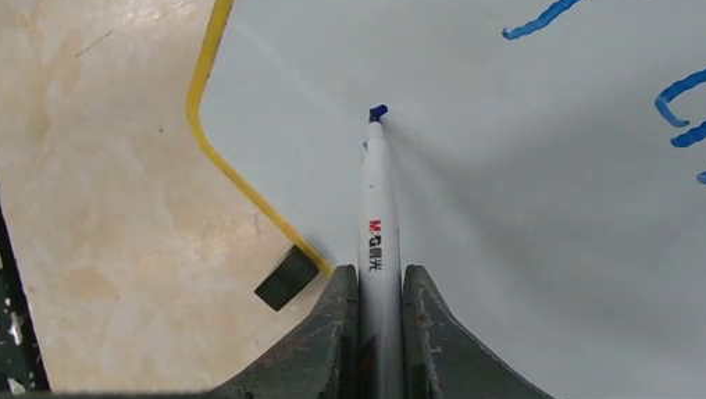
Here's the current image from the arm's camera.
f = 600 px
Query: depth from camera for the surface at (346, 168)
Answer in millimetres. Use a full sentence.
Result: The camera sees the surface at (346, 168) at a depth of 201 millimetres.
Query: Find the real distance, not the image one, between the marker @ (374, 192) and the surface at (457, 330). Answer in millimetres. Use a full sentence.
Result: Measured point to point, the marker @ (374, 192) and the surface at (457, 330) are 60 millimetres apart.
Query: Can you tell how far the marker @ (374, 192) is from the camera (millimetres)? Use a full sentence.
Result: The camera depth at the marker @ (374, 192) is 153 millimetres.
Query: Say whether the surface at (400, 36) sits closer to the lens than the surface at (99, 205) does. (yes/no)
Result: Yes.
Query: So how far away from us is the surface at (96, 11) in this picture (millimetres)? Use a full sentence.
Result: Looking through the camera, the surface at (96, 11) is about 276 millimetres away.
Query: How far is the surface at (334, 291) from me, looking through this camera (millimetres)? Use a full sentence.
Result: The camera is separated from the surface at (334, 291) by 117 millimetres.
